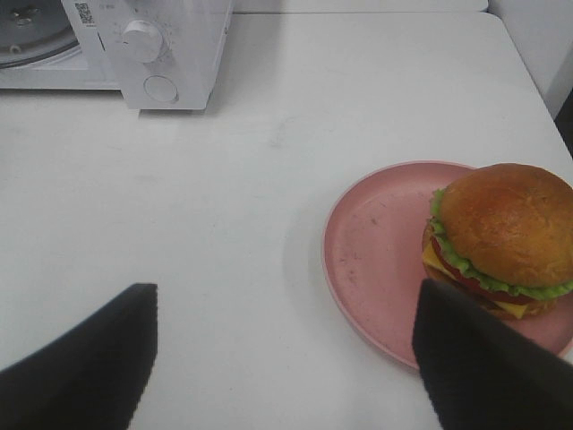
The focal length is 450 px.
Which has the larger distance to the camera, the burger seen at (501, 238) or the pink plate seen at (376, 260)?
The pink plate
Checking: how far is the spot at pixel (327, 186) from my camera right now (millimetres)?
458 mm
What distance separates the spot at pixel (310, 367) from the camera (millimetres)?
342 mm
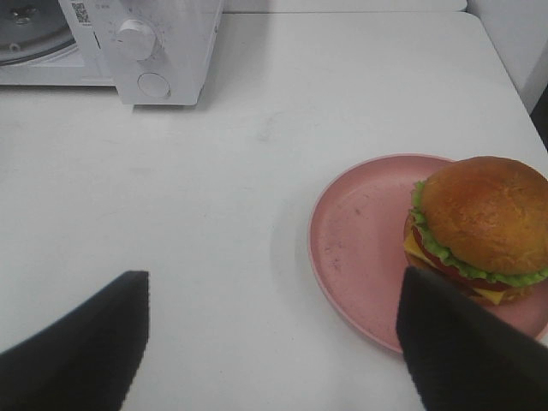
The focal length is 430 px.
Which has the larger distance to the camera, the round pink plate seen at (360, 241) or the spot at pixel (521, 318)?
The round pink plate seen at (360, 241)
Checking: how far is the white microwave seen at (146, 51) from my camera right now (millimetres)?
445 mm
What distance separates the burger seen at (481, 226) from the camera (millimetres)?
305 mm
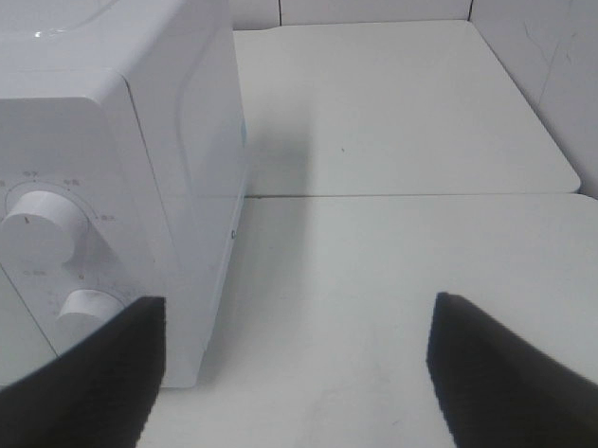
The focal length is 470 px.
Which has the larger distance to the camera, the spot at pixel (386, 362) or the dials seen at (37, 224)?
The spot at pixel (386, 362)
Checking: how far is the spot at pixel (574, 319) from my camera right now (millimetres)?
414 mm
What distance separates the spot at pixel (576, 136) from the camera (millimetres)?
563 mm
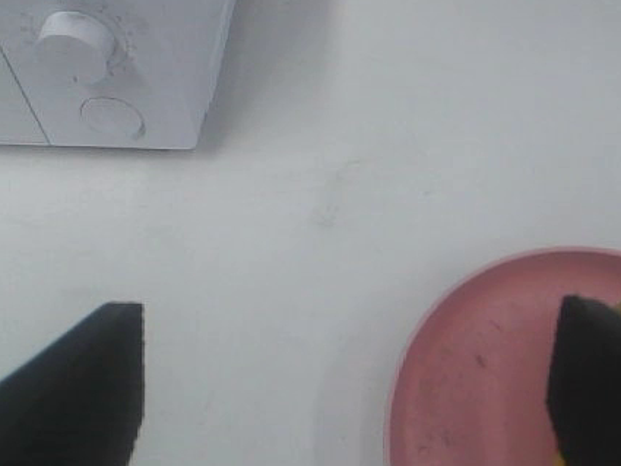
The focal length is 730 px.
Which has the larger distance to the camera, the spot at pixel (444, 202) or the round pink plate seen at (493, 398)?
The spot at pixel (444, 202)
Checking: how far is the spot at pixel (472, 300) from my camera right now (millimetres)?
388 mm
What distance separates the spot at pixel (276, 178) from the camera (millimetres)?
460 mm
